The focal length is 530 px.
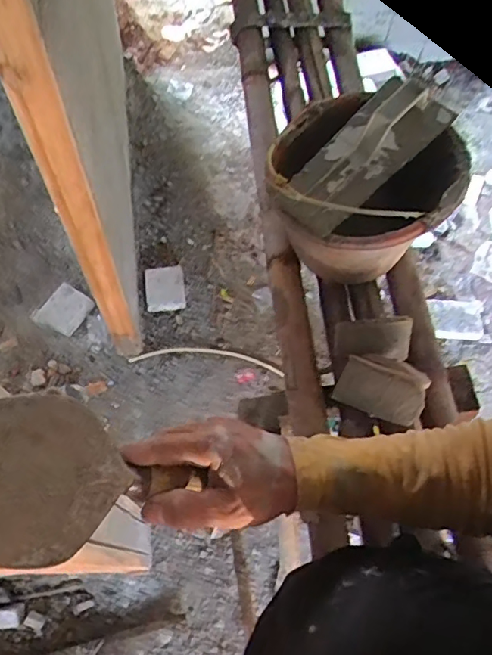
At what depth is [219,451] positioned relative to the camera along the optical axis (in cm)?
34.5

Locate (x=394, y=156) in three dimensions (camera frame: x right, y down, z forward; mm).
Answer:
(206, -236, 731)

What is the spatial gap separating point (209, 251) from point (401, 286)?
197.4 cm

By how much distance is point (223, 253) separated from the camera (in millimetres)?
2752

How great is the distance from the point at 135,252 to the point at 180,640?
5.656ft

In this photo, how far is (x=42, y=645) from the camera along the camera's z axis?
2063 millimetres

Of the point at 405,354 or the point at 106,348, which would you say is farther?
the point at 106,348

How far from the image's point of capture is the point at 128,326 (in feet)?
7.389

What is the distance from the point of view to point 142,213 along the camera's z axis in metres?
2.860

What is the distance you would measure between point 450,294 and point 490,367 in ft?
1.340

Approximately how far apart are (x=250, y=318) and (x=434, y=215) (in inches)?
77.93

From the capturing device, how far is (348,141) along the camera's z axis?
0.738m

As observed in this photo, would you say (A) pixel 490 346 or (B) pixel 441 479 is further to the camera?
(A) pixel 490 346

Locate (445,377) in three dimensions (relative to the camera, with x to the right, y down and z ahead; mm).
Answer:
(306, 77, 811)

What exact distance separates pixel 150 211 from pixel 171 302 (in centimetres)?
60.6

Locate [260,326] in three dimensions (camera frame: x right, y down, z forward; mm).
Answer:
(73, -6, 2616)

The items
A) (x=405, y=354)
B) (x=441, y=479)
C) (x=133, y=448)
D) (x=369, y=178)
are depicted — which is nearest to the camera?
(x=133, y=448)

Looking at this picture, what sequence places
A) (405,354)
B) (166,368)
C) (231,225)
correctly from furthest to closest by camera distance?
(231,225) → (166,368) → (405,354)

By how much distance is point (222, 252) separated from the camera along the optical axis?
2.752 m

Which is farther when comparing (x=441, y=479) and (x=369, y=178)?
(x=369, y=178)

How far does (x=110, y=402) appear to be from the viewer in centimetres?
245.2

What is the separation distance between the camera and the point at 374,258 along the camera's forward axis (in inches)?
29.52

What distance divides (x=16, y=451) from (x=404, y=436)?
0.282 meters
